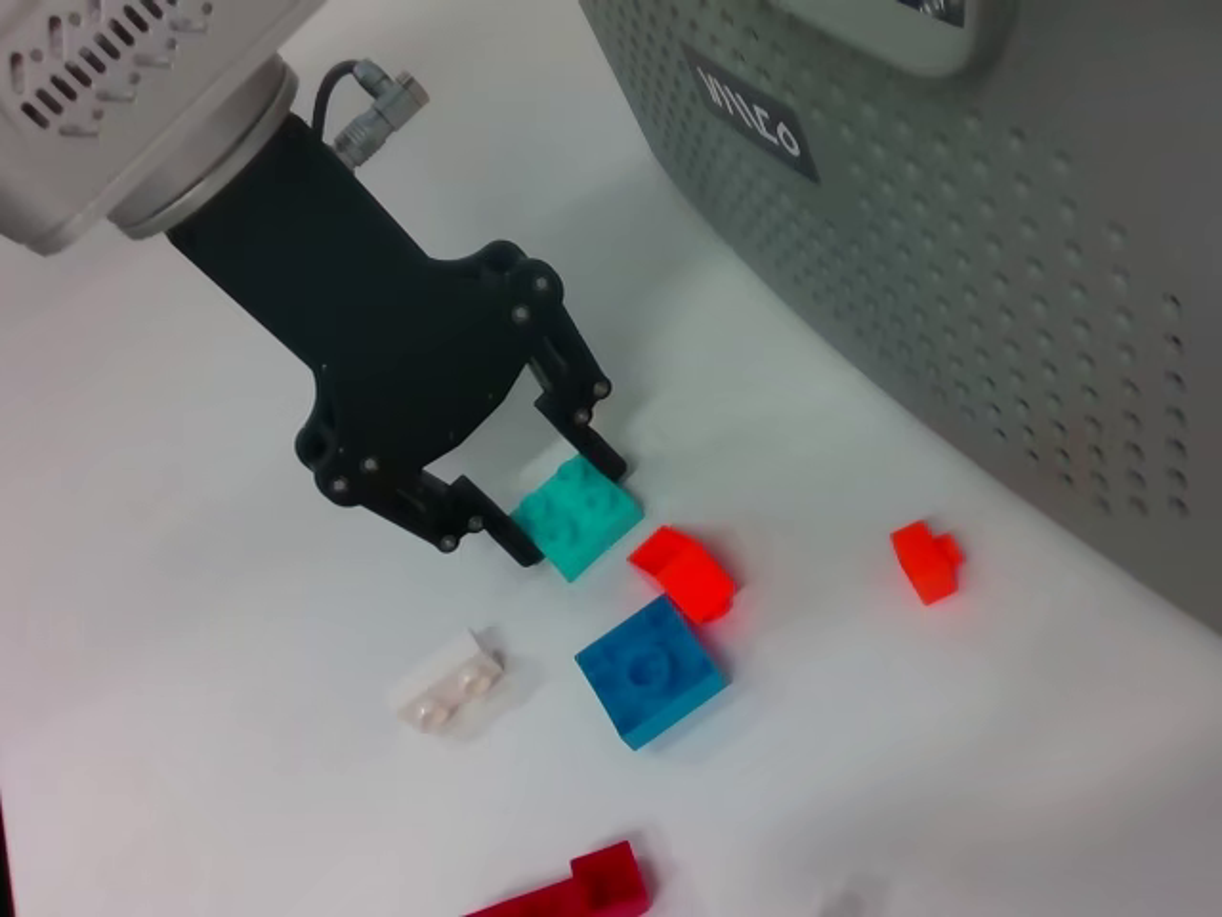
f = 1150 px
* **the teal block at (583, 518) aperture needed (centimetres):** 3.1
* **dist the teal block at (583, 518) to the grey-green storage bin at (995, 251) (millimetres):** 169
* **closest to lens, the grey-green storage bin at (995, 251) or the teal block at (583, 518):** grey-green storage bin
